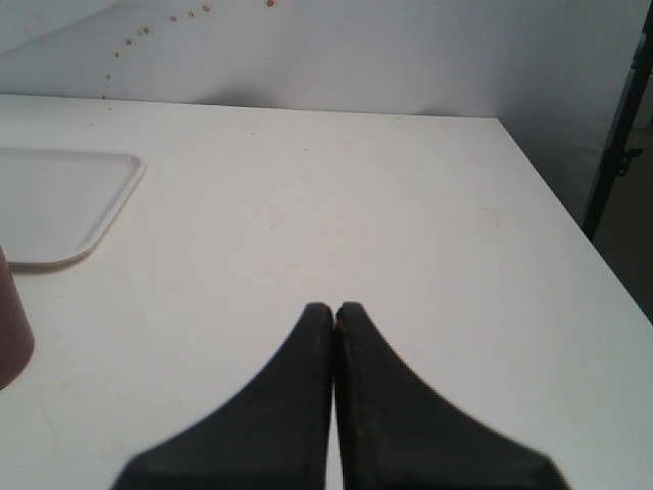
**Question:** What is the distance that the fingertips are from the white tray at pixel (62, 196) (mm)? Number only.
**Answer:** 442

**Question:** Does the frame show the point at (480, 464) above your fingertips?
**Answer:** no

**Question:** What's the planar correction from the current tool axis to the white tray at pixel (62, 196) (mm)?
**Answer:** left by 246, down by 69

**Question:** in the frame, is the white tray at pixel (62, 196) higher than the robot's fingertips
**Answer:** yes

